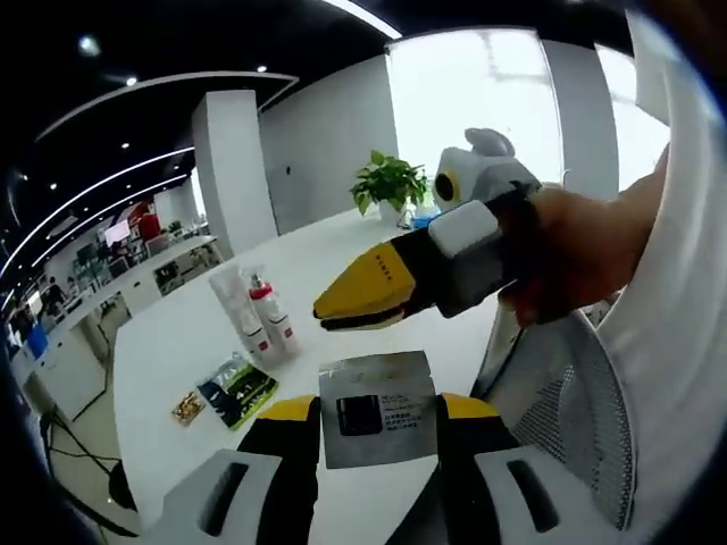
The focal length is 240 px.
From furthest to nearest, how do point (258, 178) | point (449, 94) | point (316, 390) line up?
point (258, 178), point (449, 94), point (316, 390)

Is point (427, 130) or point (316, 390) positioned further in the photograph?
point (427, 130)

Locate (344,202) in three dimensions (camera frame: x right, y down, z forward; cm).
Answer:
(-36.6, -105.2, 284.2)

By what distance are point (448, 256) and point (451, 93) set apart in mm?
2562

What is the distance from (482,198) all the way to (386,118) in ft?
8.687

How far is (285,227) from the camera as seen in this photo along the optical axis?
11.378 feet

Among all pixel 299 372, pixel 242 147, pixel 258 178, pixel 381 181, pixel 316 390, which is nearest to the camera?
pixel 316 390

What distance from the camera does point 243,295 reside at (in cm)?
33.8

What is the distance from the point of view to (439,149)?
2.060 metres

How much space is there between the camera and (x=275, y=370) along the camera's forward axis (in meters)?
0.358

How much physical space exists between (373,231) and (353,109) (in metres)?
2.146

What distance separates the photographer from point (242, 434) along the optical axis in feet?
0.800

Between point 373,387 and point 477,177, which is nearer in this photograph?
point 373,387

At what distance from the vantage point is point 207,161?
6.258 feet

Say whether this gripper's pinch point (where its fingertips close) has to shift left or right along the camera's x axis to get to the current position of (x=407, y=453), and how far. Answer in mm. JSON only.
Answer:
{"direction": "right", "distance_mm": 18}

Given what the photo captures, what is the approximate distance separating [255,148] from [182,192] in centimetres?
348.7

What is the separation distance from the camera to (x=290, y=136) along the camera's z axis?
8.952 feet

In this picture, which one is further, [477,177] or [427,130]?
[427,130]

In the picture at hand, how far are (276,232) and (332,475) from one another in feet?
9.808

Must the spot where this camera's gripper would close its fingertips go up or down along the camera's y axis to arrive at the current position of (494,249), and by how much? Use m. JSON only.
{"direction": "up", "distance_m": 0.068}

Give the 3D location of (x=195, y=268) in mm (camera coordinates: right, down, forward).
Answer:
(-2924, -313, 3147)

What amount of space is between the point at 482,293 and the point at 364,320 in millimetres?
66

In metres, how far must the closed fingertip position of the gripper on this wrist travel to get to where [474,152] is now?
0.166

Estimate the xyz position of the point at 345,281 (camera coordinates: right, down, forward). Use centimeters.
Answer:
(-1.2, -0.3, 10.5)

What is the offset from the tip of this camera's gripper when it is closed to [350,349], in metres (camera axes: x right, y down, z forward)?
(-0.037, 0.053, 0.269)

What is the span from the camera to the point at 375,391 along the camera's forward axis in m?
0.109

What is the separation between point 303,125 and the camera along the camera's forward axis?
2.568m
